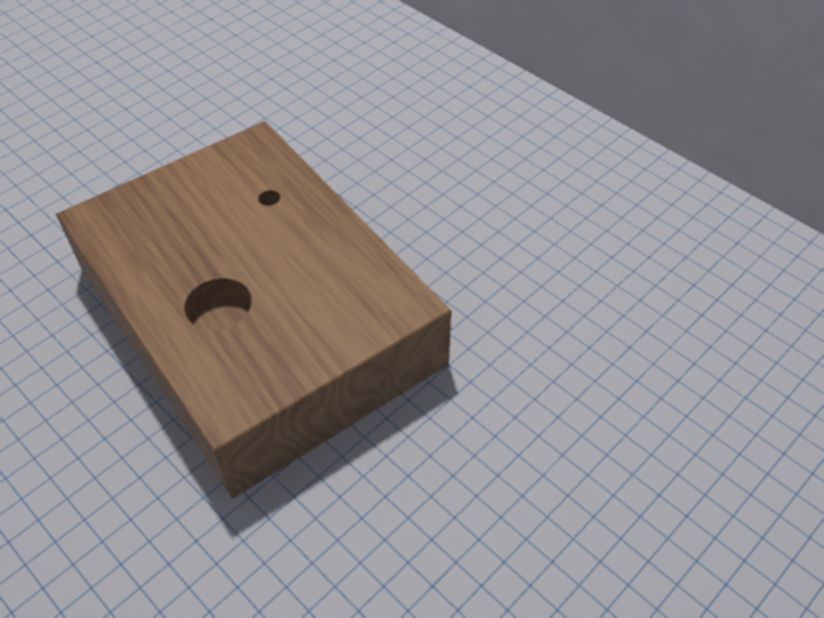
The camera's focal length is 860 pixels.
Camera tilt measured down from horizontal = 51 deg
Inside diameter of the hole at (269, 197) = 8 mm
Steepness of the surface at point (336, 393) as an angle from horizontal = 90 deg
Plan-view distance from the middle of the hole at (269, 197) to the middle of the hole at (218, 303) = 50 mm
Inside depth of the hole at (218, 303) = 10 mm
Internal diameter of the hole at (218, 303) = 22 mm
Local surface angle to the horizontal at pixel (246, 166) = 0 deg
